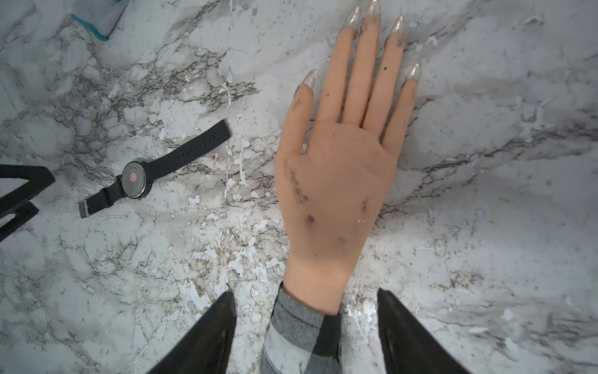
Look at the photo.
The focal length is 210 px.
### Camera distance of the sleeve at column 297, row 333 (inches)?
Approximately 5.4 in.

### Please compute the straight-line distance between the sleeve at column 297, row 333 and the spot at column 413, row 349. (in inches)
Approximately 3.5 in.

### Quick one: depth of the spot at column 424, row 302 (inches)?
About 6.3 in from the camera.

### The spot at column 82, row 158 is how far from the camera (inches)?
About 10.9 in.

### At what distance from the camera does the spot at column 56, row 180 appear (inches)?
About 11.5 in from the camera.

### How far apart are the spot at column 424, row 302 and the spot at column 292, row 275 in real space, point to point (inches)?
Approximately 4.1 in.

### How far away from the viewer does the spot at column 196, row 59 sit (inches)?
It's about 9.0 in away.

